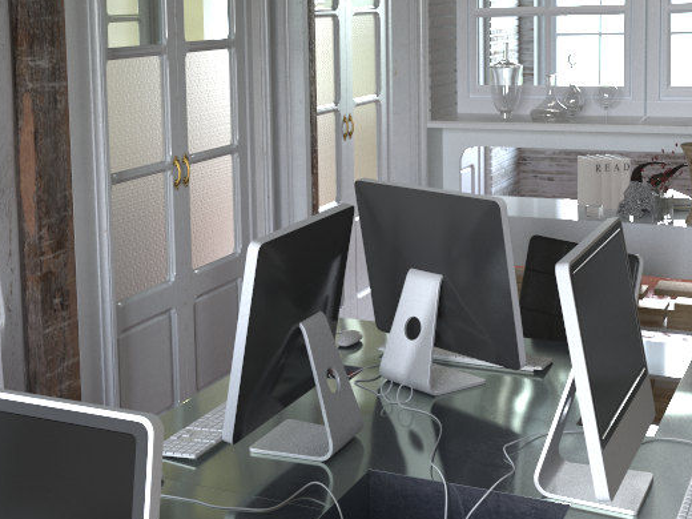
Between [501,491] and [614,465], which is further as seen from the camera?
[501,491]

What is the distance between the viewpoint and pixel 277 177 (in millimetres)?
4824

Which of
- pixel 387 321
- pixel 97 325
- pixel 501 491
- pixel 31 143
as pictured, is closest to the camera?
pixel 501 491

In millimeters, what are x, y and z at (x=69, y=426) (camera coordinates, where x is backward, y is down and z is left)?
(-1365, 193, 319)

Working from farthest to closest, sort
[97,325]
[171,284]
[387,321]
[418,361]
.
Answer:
[171,284] > [97,325] > [387,321] > [418,361]

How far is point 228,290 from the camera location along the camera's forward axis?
4.62 metres

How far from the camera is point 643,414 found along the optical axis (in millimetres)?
2441

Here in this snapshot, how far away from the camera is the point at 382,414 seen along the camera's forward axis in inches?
109

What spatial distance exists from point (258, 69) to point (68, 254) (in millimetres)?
1403

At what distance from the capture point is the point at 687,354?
4664 millimetres

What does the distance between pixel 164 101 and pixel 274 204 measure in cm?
88

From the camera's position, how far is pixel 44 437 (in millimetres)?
1379

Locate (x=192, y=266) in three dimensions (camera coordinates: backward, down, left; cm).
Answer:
(-436, 3, 57)

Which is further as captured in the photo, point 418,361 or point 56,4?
point 56,4

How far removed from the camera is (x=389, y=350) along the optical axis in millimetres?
2965

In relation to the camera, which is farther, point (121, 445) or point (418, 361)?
point (418, 361)

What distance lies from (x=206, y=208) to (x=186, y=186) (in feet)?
0.66

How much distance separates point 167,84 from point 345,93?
1.59m

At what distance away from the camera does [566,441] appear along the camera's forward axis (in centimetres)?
261

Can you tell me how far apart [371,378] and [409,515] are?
61 centimetres

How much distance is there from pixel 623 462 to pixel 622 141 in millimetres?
2430

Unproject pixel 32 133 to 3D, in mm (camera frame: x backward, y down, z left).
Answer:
(-3322, -359, 903)

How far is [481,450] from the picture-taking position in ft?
8.38
